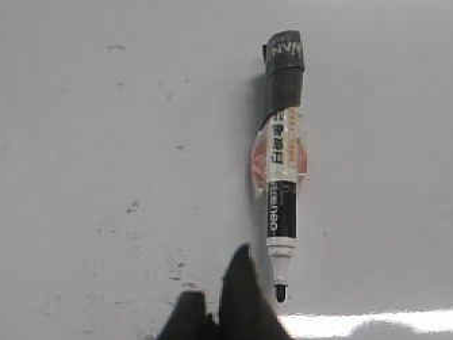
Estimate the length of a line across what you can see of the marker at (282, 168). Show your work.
Actual span ≈ 13.4 cm
Opposite edges: (281, 33), (284, 298)
Apparent span = sqrt((284 - 281)^2 + (298 - 33)^2) = 265 px
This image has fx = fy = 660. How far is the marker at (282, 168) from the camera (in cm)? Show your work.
Depth = focal length * actual span / apparent span = 660 * 13.4 / 265 = 33.4 cm
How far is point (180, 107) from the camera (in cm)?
36.2
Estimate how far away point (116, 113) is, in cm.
36.1
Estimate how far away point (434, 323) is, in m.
0.33
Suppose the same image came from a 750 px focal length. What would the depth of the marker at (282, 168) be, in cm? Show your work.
Depth = focal length * actual span / apparent span = 750 * 13.4 / 265 = 37.9 cm
